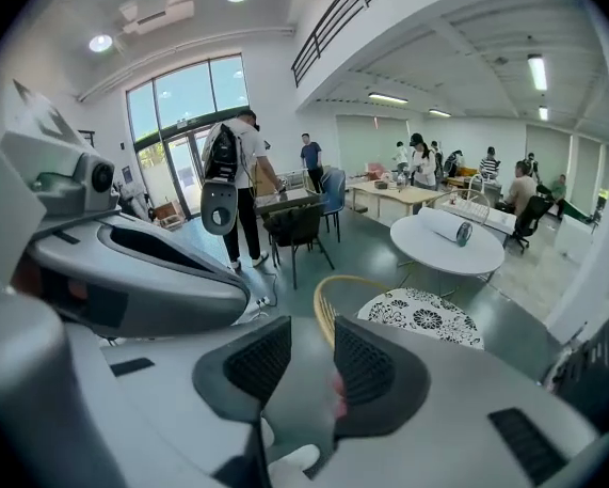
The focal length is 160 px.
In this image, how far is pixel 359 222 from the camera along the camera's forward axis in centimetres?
235.1

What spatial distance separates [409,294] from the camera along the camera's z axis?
561mm

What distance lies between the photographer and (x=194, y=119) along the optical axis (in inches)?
117.27

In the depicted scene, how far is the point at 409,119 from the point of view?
4252 mm

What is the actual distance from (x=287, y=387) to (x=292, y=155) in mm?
4658

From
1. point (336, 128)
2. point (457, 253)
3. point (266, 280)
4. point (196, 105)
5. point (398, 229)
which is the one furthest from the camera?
point (336, 128)

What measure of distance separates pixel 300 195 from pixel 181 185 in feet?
13.200

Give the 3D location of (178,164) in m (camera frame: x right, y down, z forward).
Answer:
(-3.329, -2.037, 3.372)

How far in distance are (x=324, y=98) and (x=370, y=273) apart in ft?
15.616

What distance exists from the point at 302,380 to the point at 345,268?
102.5 centimetres

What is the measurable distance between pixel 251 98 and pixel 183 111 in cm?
175.4

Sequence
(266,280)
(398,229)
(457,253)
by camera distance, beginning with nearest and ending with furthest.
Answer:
1. (457,253)
2. (398,229)
3. (266,280)

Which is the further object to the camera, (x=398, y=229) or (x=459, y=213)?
(x=459, y=213)

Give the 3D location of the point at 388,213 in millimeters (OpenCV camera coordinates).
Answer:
(1835, -670, 3214)

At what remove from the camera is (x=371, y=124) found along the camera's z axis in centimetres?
425.1

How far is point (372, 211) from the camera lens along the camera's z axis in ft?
11.040

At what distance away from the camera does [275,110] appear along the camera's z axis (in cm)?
342.9

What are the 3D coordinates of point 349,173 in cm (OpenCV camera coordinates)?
(145.2, -229.9, 486.3)

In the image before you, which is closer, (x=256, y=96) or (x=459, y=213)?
(x=459, y=213)

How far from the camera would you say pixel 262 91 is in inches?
121.76

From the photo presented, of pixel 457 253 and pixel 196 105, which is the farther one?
pixel 196 105

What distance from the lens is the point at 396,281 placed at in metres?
1.253

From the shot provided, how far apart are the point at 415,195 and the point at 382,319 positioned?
191.1 cm
